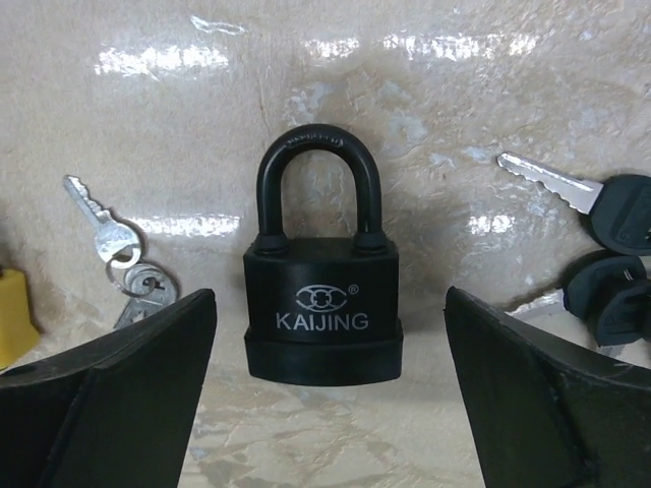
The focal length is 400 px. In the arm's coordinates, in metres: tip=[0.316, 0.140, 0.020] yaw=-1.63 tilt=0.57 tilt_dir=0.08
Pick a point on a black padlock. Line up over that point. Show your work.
Black padlock: pixel (321, 294)
Spot straight below the gripper: (329, 298)
Offset right in the image ~ -0.001 m
Offset up in the image ~ 0.009 m
Image right, in the arm's axes = (cos(yaw), sin(yaw)) = (cos(-1.63), sin(-1.63)) = (-0.059, -0.998)
Image up, in the arm's axes = (-sin(yaw), cos(yaw)) = (0.998, -0.059)
Move = offset right * image right + offset up * image up = -0.001 * (-0.059, -0.998) + 0.009 * (0.998, -0.059) = (0.009, 0.000) m
Target = tip + move = (0.316, 0.140) + (0.009, 0.000) = (0.325, 0.140) m
Length of the move = sqrt(0.009**2 + 0.000**2) = 0.009 m
Already lined up (within 0.02 m)? 0.009 < 0.02, so yes
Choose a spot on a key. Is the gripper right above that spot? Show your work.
Key: pixel (116, 238)
Spot straight below the gripper: (329, 298)
Offset right in the image ~ -0.085 m
Offset up in the image ~ 0.019 m
Image right, in the arm's axes = (cos(yaw), sin(yaw)) = (cos(-1.63), sin(-1.63)) = (-0.059, -0.998)
Image up, in the arm's axes = (-sin(yaw), cos(yaw)) = (0.998, -0.059)
Move = offset right * image right + offset up * image up = -0.085 * (-0.059, -0.998) + 0.019 * (0.998, -0.059) = (0.024, 0.084) m
Target = tip + move = (0.316, 0.140) + (0.024, 0.084) = (0.340, 0.224) m
Length of the move = sqrt(0.024**2 + 0.084**2) = 0.087 m
Lined up (within 0.02 m)? 0.087 >= 0.02, so no
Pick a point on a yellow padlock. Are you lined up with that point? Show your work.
Yellow padlock: pixel (18, 336)
Spot straight below the gripper: (329, 298)
Offset right in the image ~ -0.128 m
Offset up in the image ~ -0.021 m
Image right, in the arm's axes = (cos(yaw), sin(yaw)) = (cos(-1.63), sin(-1.63)) = (-0.059, -0.998)
Image up, in the arm's axes = (-sin(yaw), cos(yaw)) = (0.998, -0.059)
Move = offset right * image right + offset up * image up = -0.128 * (-0.059, -0.998) + (-0.021) * (0.998, -0.059) = (-0.013, 0.129) m
Target = tip + move = (0.316, 0.140) + (-0.013, 0.129) = (0.303, 0.269) m
Length of the move = sqrt((-0.013)**2 + 0.129**2) = 0.130 m
Lined up (within 0.02 m)? 0.130 >= 0.02, so no
